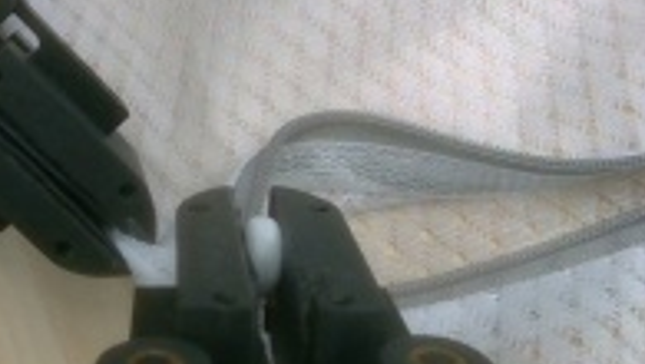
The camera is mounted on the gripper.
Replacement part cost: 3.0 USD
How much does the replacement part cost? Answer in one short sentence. The replacement part costs 3.0 USD.
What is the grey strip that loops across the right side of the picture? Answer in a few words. One side of an open zipper
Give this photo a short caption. Black gripper working on a zipper
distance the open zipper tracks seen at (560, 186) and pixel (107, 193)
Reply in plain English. Just about 8.3 centimeters.
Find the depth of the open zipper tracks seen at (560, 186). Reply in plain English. It's roughly 14.3 centimeters from the lens.
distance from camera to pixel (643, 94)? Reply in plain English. 14.8 centimeters, roughly.
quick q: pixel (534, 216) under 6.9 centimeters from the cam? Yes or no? no
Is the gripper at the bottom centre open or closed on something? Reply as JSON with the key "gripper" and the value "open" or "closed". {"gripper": "closed"}
